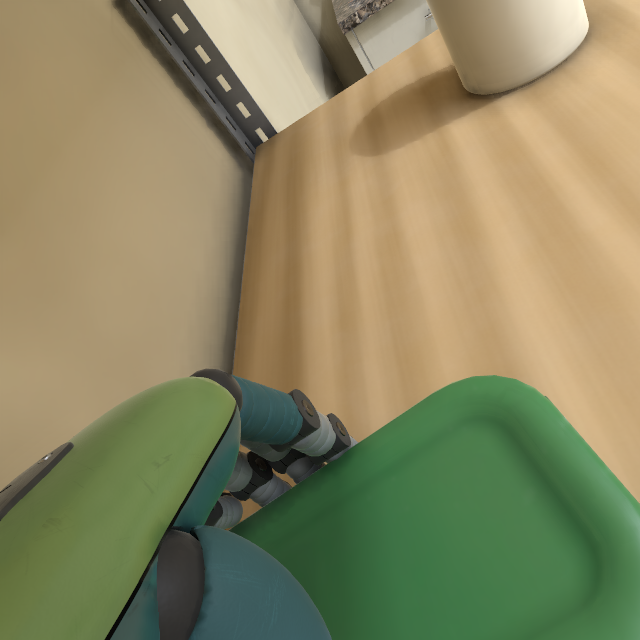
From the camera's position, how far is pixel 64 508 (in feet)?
0.276

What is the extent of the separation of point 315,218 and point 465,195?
0.147 metres

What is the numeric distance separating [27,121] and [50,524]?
1.156 feet

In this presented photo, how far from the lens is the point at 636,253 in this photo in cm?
27.6

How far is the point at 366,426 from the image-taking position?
301mm

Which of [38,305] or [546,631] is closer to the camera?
[546,631]

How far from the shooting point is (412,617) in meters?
0.158

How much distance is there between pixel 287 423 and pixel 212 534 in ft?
0.234

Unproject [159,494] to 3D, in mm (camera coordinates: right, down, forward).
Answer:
(-28, 31, 95)

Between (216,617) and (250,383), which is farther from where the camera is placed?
(250,383)

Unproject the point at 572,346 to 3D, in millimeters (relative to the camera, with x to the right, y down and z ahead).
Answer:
(122, 13, 262)

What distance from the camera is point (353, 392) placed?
0.324 metres

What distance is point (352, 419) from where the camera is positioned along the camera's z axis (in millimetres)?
310

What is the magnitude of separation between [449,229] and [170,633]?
327 mm

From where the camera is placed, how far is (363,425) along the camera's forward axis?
0.303 m

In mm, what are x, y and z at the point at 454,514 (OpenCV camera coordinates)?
(42, 61, 169)

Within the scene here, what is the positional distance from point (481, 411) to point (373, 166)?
349 mm

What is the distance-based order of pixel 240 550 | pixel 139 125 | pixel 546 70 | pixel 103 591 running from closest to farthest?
pixel 103 591, pixel 240 550, pixel 546 70, pixel 139 125

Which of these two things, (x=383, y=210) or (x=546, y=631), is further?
(x=383, y=210)

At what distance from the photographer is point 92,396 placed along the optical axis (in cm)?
30.2

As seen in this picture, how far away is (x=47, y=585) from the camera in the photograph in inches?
2.85

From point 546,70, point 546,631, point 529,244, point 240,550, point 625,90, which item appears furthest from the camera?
point 546,70
